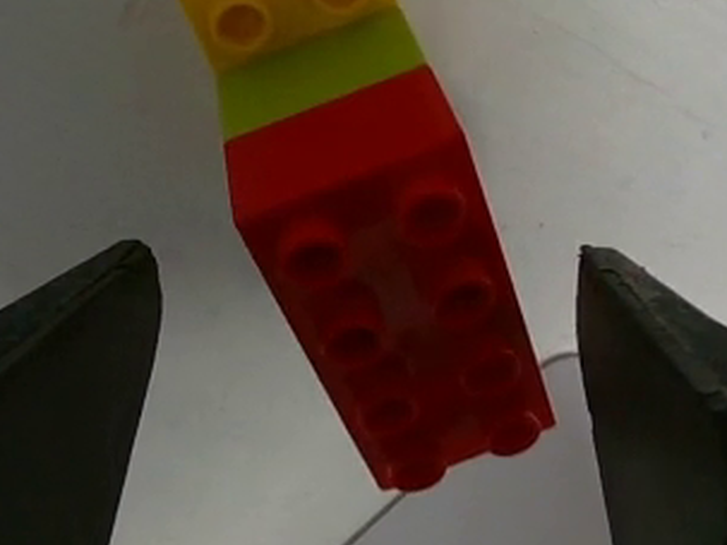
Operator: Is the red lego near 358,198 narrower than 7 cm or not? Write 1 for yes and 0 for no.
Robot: 1
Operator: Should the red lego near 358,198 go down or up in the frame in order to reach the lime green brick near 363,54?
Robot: up
